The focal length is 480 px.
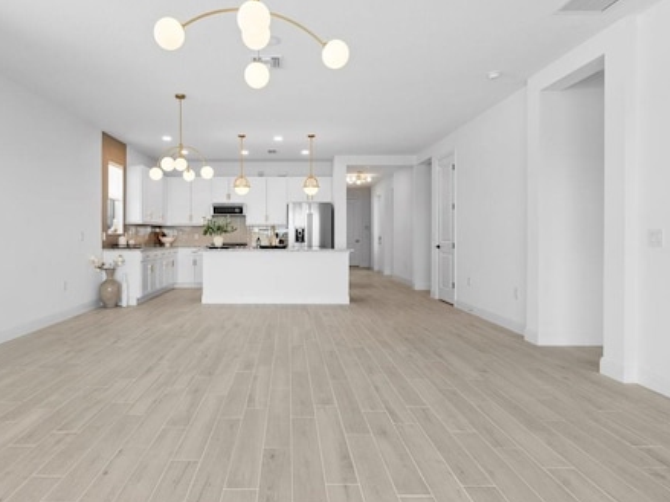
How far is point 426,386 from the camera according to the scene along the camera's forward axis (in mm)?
3642

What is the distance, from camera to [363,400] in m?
3.30

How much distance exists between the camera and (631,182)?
3.92 metres

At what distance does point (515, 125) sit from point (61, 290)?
5.96 metres

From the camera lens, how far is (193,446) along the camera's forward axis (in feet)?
8.17

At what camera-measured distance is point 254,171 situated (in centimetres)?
1047

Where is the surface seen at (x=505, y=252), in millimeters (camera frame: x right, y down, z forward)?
(2038, 2, 6071)

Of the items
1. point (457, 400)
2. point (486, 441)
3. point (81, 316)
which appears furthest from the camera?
point (81, 316)

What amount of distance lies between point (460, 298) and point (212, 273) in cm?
390

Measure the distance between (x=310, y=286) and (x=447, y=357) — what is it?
11.8 ft

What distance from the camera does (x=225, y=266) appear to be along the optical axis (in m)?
7.71

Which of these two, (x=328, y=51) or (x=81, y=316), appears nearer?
(x=328, y=51)

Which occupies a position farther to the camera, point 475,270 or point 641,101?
point 475,270

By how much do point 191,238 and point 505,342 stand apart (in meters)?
7.28

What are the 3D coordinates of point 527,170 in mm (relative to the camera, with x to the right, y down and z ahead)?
(2057, -892, 5409)

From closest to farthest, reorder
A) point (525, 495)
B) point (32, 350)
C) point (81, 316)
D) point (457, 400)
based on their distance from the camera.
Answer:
point (525, 495), point (457, 400), point (32, 350), point (81, 316)

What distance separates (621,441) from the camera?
2.81 m

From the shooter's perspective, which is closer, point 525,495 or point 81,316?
point 525,495

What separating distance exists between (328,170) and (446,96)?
5.05 metres

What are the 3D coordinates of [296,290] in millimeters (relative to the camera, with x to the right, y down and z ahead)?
(-649, 633, 7808)

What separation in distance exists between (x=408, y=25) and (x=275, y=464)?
3233mm

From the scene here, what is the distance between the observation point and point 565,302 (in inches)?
204

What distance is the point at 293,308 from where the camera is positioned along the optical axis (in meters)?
7.26
